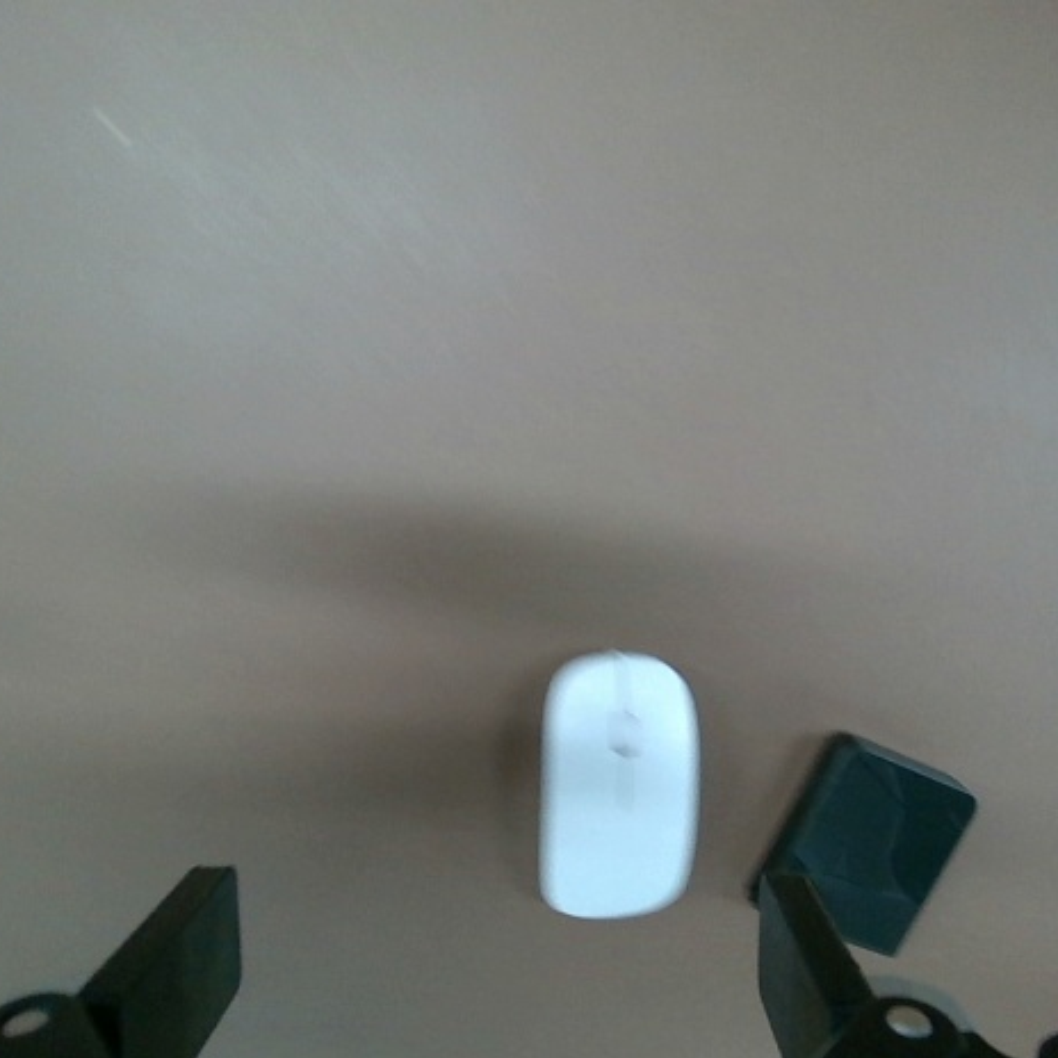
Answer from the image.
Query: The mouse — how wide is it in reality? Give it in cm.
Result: approximately 6.3 cm
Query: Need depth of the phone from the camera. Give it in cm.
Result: approximately 37.9 cm
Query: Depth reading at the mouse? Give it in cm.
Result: approximately 34.9 cm
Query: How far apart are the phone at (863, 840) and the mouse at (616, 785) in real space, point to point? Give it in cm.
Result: approximately 11.7 cm
